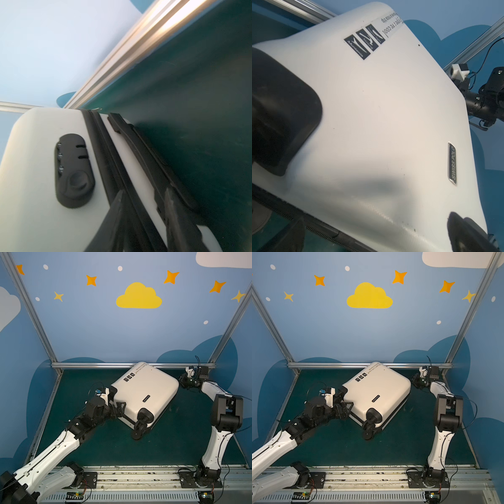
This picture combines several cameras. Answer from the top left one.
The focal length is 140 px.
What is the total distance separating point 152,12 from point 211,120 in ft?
0.482

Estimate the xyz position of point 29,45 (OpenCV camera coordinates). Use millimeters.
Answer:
(-214, -169, 334)

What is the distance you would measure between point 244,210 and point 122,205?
14.8cm

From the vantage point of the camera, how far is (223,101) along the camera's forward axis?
6.39 inches

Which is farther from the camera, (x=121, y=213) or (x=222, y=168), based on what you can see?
(x=222, y=168)

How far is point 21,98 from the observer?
66.3cm

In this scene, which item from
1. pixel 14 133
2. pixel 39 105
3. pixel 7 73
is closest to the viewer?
pixel 14 133

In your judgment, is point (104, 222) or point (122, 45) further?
point (122, 45)

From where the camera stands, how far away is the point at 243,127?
0.144m

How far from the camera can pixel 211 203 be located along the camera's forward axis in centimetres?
17.0

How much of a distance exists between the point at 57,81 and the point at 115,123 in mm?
365

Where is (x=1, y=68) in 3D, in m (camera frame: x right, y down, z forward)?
(-0.348, -0.155, 0.436)

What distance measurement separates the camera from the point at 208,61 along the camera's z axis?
0.182 meters

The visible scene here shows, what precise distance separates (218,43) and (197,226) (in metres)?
0.206

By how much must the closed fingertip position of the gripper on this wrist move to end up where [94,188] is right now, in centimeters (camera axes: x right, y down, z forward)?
(-3.9, 0.8, 4.4)

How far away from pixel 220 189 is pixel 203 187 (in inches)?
0.84

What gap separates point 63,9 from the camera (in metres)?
0.241

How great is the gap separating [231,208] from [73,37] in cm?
37.0

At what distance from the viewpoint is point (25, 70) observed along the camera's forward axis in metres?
0.435

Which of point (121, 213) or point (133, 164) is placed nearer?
point (121, 213)

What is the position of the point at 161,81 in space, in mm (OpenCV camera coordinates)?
(68, -78, 256)

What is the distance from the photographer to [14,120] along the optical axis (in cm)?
76.3

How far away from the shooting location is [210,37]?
0.180 meters

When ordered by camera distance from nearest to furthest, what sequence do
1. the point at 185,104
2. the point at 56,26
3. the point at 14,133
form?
the point at 14,133 < the point at 185,104 < the point at 56,26

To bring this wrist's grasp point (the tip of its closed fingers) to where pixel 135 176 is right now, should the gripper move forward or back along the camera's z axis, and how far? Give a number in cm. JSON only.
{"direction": "forward", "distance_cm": 6.4}

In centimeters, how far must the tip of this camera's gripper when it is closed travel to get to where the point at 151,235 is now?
4.5

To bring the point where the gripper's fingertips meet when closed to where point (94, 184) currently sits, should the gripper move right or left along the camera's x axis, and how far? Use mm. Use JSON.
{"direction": "left", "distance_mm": 39}
